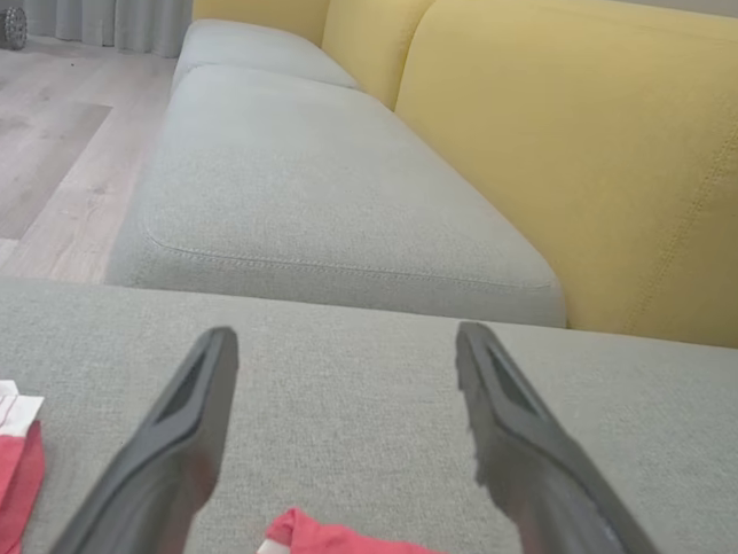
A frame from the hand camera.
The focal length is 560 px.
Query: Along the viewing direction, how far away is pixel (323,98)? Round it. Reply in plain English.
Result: It's roughly 51 inches from the lens.
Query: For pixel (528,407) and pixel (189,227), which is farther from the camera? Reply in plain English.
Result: Pixel (189,227) is further.
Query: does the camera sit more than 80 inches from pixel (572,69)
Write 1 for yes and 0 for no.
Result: 0
